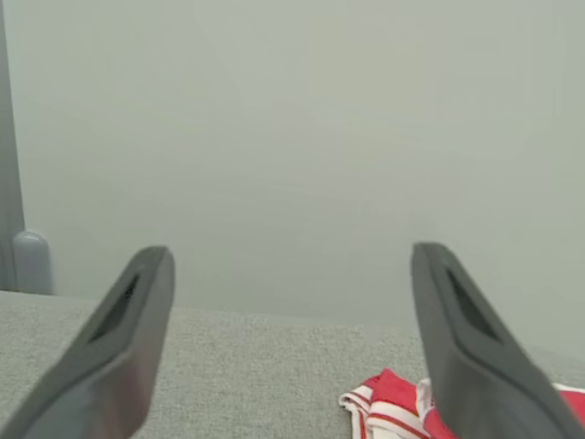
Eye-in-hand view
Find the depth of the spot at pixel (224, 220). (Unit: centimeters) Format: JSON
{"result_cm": 68.7}
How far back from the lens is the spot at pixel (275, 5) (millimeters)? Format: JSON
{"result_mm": 572}
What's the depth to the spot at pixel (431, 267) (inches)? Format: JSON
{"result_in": 4.0}
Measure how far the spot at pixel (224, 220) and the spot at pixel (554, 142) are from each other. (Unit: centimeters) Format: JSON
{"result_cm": 37.1}
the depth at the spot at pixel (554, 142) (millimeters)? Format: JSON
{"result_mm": 649}
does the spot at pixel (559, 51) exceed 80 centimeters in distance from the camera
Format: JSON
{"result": false}
